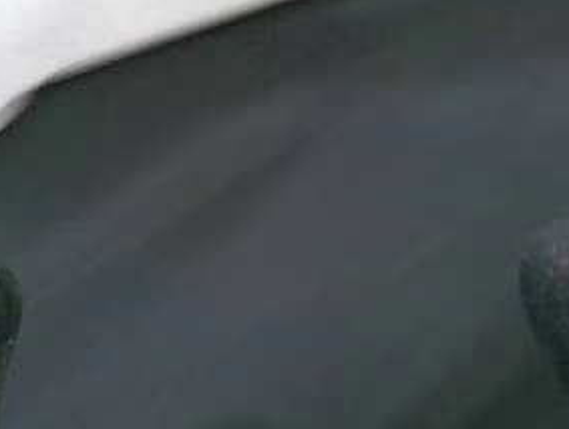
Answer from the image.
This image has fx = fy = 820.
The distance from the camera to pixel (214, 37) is 0.248 m.
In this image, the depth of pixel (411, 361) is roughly 0.180 m.
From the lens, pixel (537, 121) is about 0.218 m away.
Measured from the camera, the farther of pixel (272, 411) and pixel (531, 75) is pixel (531, 75).
